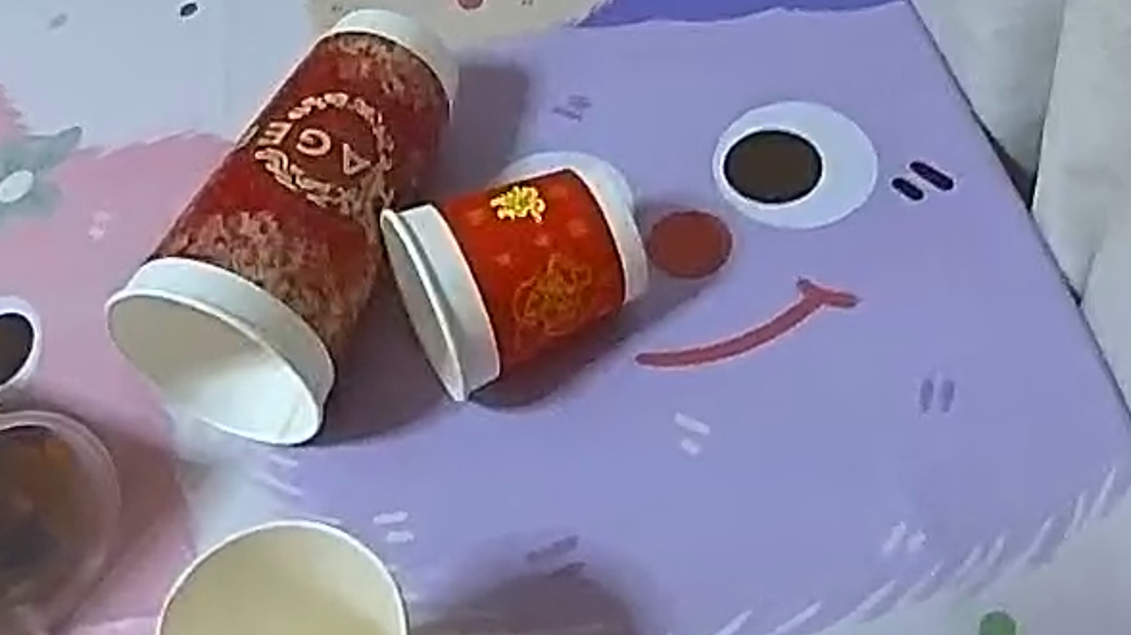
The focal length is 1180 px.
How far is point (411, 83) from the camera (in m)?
0.493
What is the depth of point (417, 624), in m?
0.415
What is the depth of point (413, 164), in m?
0.488
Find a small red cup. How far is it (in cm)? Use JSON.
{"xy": [509, 267], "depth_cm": 41.7}
